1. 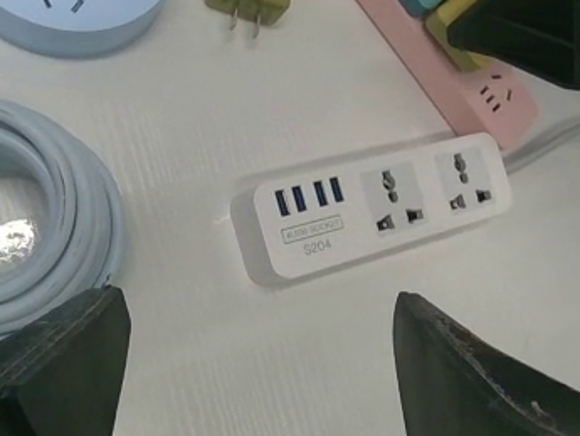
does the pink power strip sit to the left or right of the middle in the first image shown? Right
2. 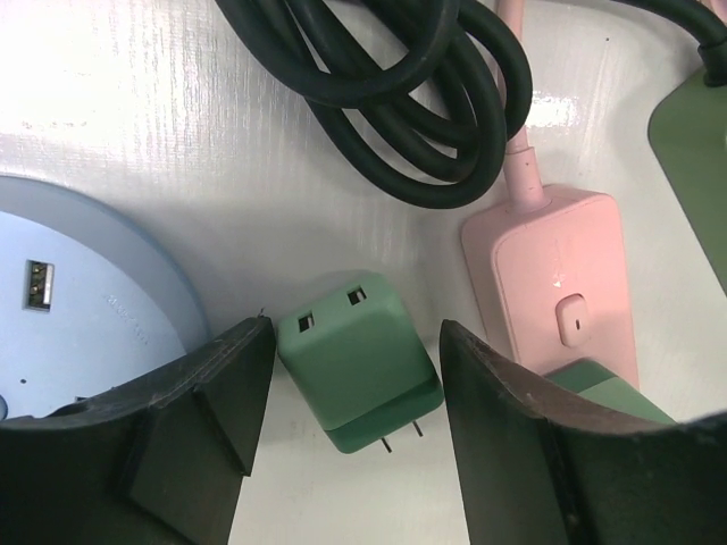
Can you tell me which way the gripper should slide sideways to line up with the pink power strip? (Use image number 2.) Right
